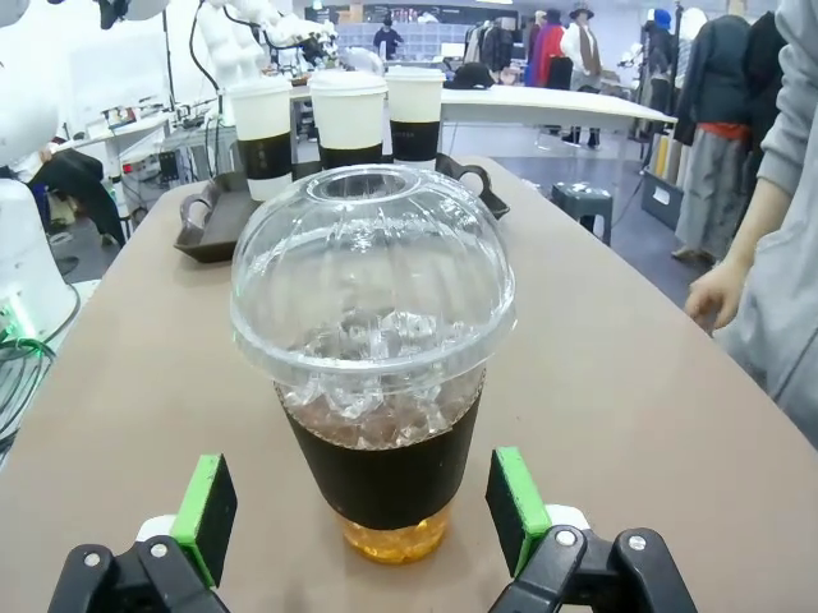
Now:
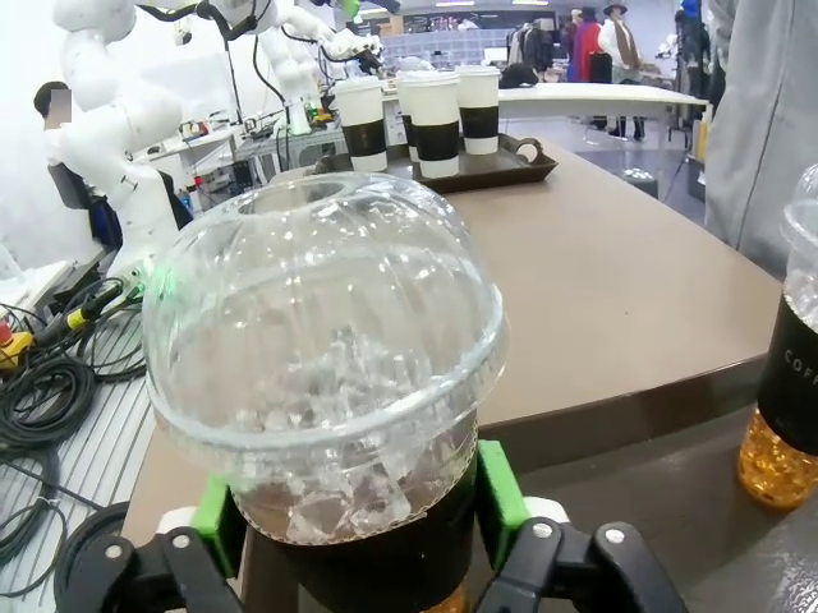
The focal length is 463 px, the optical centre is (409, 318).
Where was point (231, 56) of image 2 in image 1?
[169, 37]
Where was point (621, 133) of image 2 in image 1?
[575, 140]
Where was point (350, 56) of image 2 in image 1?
[294, 44]
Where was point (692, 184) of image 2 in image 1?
[646, 199]
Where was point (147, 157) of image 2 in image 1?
[72, 144]
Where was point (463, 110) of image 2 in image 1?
[395, 124]
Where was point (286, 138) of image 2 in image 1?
[217, 129]
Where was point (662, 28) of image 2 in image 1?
[627, 37]
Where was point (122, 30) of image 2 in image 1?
[14, 12]
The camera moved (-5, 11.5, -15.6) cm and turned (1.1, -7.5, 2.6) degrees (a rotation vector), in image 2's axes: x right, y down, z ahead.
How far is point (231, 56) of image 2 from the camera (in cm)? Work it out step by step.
In image 1: (169, 37)
Lens distortion: too large to triangulate
Depth by eye ≈ 219.5 cm
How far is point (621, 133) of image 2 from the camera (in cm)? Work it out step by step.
In image 1: (575, 140)
Lens distortion: too large to triangulate
Depth by eye ≈ 476.2 cm
